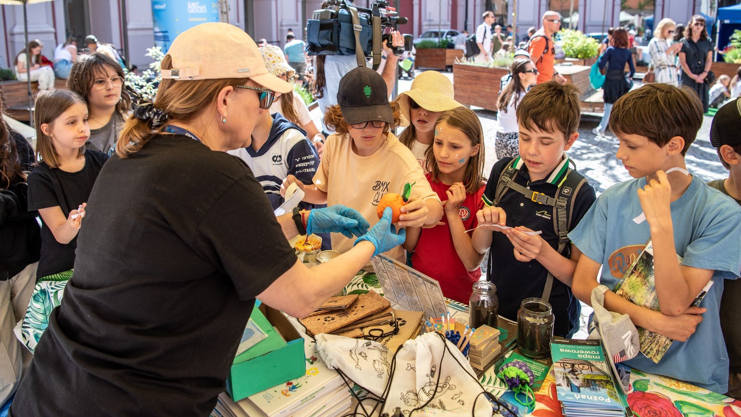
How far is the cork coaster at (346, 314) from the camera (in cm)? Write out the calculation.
Edge pixels: (306, 331), (384, 298)
Physical span ≈ 30.9 cm
Span in the image = √((384 − 306)² + (331 − 298)²) = 85 px
Focal length ≈ 550 px
Distance = focal length × physical span / span in the image = 550 × 30.9 / 85 = 199.9 cm
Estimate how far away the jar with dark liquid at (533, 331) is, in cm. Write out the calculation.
Edge pixels: (536, 297), (534, 358)
Physical span ≈ 20.0 cm
Span in the image = √((536 − 534)² + (358 − 297)²) = 61 px
Distance = focal length × physical span / span in the image = 550 × 20.0 / 61 = 180.3 cm
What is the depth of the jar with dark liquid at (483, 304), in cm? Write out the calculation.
Edge pixels: (479, 280), (478, 327)
Physical span ≈ 16.7 cm
Span in the image = √((479 − 478)² + (327 − 280)²) = 47 px
Distance = focal length × physical span / span in the image = 550 × 16.7 / 47 = 195.4 cm
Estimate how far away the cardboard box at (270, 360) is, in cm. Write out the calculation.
Edge pixels: (261, 304), (261, 391)
Physical span ≈ 25.0 cm
Span in the image = 391 − 304 = 87 px
Distance = focal length × physical span / span in the image = 550 × 25.0 / 87 = 158.0 cm
